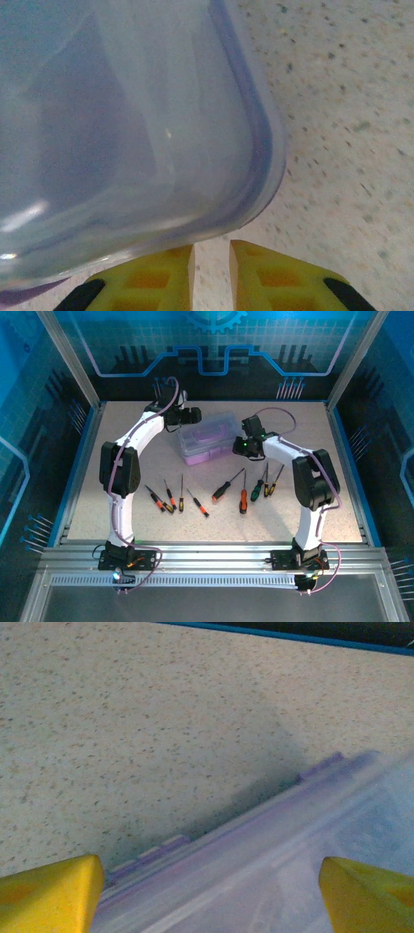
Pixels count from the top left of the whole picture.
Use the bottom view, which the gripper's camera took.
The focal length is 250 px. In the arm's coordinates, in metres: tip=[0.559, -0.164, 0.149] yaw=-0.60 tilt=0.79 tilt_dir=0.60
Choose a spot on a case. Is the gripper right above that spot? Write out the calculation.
Case: pixel (271, 868)
Spot straight below the gripper: (159, 853)
Offset right in the image ~ 0.103 m
Offset up in the image ~ -0.014 m
Image right, in the arm's axes = (cos(yaw), sin(yaw)) = (cos(-0.60), sin(-0.60)) = (0.825, -0.565)
Image up, in the arm's axes = (-sin(yaw), cos(yaw)) = (0.565, 0.825)
Move = offset right * image right + offset up * image up = 0.103 * (0.825, -0.565) + (-0.014) * (0.565, 0.825) = (0.077, -0.070) m
New position = tip + move = (0.559, -0.164) + (0.077, -0.070) = (0.636, -0.234) m
Distance to move = sqrt(0.077**2 + (-0.070)**2) = 0.104 m
Lined up (within 0.02 m)? 0.104 >= 0.02, so no
